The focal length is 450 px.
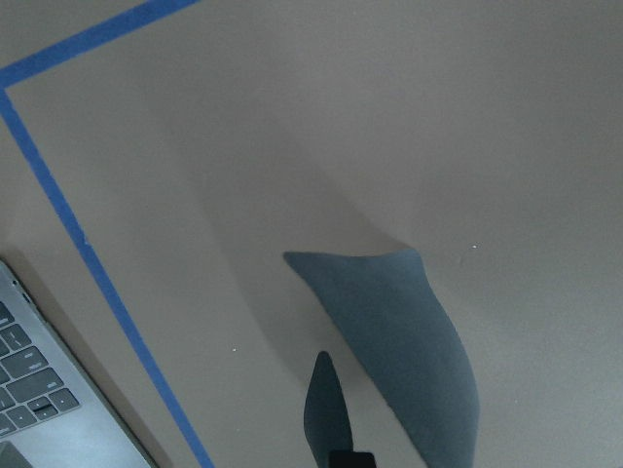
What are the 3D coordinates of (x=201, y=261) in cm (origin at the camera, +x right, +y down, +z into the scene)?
(-6.9, 1.8, 28.2)

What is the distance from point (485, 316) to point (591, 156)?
0.112m

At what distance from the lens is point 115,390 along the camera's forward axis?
31.9 cm

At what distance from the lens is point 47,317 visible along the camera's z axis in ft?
0.984

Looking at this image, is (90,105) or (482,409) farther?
(482,409)

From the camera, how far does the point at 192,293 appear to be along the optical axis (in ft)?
0.951

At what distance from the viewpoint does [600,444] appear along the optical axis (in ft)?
1.040

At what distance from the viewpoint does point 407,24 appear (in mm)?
231

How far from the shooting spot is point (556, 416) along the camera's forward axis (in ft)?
1.019

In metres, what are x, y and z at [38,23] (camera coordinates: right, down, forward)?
(-0.146, -0.111, 0.238)

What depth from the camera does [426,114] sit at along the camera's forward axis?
0.245m

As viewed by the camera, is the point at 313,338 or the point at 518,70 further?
the point at 313,338

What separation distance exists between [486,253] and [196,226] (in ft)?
0.579

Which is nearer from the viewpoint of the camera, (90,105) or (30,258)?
(90,105)

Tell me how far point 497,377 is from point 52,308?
0.988 ft

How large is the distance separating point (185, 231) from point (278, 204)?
0.061 metres

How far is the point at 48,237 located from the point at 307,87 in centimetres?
18.5

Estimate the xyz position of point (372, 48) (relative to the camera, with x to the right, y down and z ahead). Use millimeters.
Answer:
(32, -96, 235)

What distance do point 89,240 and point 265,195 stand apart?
0.379 ft

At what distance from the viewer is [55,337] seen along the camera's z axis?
11.79 inches

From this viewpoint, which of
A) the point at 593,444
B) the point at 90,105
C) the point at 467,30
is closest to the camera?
the point at 467,30

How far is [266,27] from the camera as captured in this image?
234mm

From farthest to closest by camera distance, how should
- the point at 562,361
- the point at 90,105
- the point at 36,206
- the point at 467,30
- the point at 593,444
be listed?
the point at 593,444, the point at 562,361, the point at 36,206, the point at 90,105, the point at 467,30
